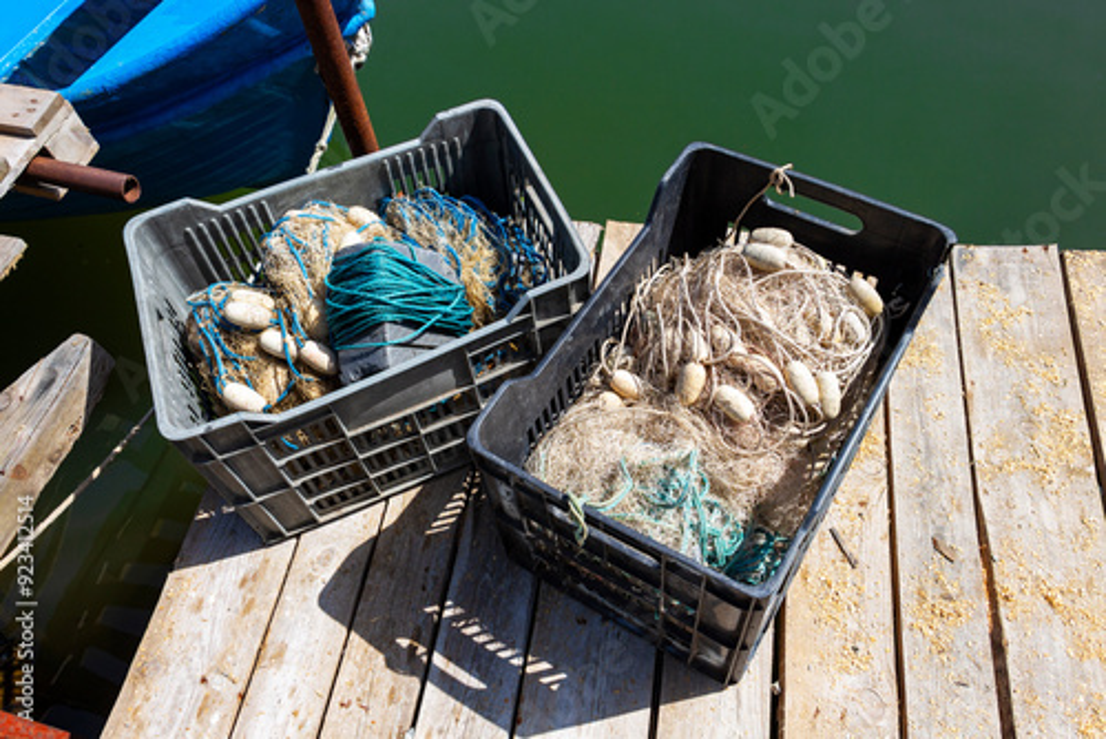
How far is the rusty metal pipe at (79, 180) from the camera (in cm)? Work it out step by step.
Endpoints: (24, 170), (141, 189)
Real size ≈ 33.9 cm
Size in pixels = √((141 − 24)² + (189 − 170)²) = 119 px
Focal length ≈ 720 px
Depth = focal length × real size ÷ size in pixels = 720 × 33.9 ÷ 119 = 205.1 cm
